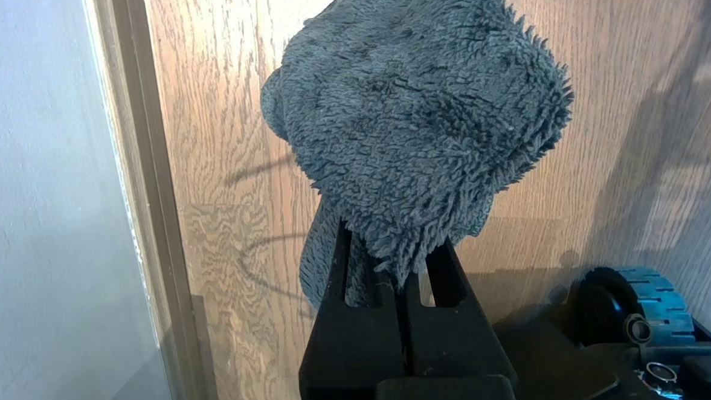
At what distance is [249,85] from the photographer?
0.45 meters

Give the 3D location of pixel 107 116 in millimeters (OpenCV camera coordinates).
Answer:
(-239, -81, 378)

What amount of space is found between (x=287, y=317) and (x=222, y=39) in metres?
0.38

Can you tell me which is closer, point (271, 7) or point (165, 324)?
point (271, 7)

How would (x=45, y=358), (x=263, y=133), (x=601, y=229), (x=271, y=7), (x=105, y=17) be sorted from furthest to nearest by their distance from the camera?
(x=601, y=229), (x=263, y=133), (x=271, y=7), (x=105, y=17), (x=45, y=358)

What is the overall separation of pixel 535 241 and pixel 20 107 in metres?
0.56

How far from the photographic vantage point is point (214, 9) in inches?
16.33

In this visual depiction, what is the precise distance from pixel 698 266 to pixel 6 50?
78.8cm

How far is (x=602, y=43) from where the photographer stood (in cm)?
43.3

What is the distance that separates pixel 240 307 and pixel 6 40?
40.6cm

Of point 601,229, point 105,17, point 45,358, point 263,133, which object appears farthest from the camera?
point 601,229

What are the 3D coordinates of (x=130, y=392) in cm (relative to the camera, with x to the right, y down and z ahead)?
(-25.9, 22.1, 44.2)

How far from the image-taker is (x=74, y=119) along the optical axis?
0.34 metres

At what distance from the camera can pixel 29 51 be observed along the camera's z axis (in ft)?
0.94

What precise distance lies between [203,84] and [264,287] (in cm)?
27.9

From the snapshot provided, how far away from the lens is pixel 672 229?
1.717 feet

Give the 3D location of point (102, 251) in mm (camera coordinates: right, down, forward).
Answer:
(-249, 51, 382)

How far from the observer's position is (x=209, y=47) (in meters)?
0.43

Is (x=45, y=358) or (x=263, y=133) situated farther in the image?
(x=263, y=133)

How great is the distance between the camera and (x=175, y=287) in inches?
20.06

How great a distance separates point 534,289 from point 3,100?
0.61 m

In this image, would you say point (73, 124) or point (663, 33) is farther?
point (663, 33)

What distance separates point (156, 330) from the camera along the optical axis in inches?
19.27
